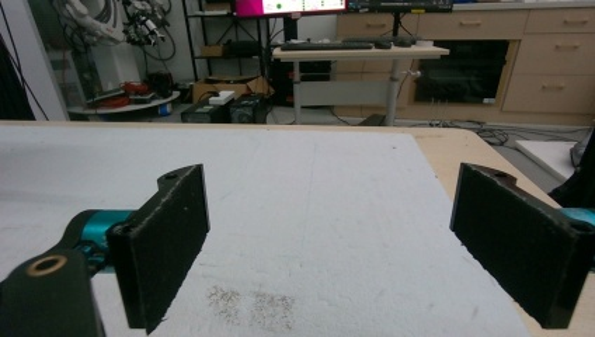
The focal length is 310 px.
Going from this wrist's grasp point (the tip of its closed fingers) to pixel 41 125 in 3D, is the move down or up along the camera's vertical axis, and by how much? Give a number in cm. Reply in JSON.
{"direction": "up", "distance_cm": 7.4}

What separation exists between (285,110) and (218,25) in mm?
1266

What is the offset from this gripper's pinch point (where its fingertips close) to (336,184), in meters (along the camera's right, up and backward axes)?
(0.027, -0.009, -0.173)

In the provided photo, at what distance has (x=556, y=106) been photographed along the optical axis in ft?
7.507

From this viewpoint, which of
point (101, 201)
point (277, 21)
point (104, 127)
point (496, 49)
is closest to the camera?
point (101, 201)

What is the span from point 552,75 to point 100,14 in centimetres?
353.0

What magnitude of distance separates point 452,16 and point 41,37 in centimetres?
289.5

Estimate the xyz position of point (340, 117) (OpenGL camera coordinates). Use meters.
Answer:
(0.377, 0.445, -2.681)

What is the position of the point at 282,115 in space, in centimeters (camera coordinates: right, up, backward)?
(-12.6, 45.2, -265.1)

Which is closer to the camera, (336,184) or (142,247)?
(142,247)

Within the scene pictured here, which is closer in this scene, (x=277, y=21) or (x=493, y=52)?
(x=493, y=52)

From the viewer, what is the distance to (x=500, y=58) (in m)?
2.255

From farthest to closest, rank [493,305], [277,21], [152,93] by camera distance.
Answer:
[277,21] → [152,93] → [493,305]

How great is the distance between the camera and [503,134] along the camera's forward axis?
2.206 metres

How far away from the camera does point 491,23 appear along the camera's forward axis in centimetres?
215.6

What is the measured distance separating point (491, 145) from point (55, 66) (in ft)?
10.249

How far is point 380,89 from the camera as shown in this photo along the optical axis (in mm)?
1896

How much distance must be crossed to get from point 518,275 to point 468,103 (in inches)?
107.36

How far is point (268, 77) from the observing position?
2.872 meters

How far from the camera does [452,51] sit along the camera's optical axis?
2293 mm

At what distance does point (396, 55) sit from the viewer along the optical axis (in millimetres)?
1377

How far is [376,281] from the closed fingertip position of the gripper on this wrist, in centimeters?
9.8

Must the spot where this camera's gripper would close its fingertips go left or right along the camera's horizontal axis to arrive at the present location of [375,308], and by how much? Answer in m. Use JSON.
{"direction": "right", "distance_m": 0.033}

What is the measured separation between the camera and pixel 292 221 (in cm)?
23.6

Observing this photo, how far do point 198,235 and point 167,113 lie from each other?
3061 mm

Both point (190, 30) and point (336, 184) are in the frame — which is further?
point (190, 30)

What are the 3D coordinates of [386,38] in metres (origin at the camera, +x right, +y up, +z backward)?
(0.487, 0.706, -1.658)
